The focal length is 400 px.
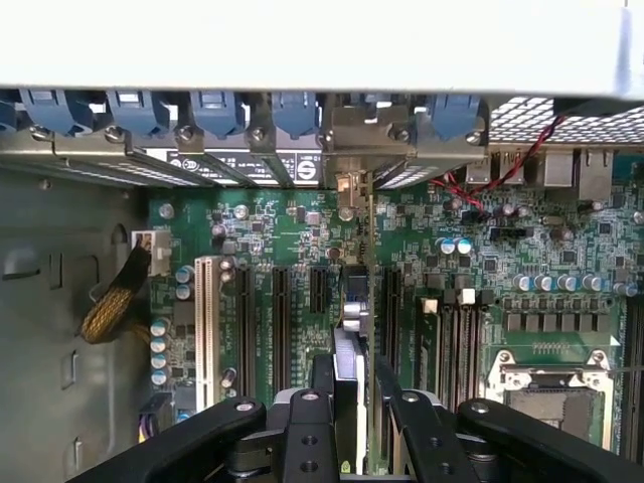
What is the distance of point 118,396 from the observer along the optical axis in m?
0.201

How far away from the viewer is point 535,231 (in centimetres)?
22.4

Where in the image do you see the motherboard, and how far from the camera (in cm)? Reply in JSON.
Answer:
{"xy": [565, 272], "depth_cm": 22.5}

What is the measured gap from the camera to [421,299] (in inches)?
8.47

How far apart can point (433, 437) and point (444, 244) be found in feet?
0.477

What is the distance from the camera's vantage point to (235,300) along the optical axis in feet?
0.725

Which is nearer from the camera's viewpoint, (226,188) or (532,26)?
(532,26)

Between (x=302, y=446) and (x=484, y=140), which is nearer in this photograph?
(x=302, y=446)

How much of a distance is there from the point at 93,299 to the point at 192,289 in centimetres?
5.3

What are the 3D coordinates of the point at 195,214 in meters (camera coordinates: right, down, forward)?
(-0.070, -0.017, 0.221)

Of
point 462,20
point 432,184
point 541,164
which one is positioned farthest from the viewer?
point 432,184

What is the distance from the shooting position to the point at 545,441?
0.085 meters

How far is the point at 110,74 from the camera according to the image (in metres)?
0.068

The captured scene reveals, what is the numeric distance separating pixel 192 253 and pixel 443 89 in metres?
0.181

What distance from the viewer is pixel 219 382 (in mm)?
222

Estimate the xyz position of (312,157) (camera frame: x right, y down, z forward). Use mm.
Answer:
(-3, -28, 126)

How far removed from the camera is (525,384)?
0.226 meters

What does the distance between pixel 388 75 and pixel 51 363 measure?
16.2 centimetres

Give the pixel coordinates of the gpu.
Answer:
(354, 332)
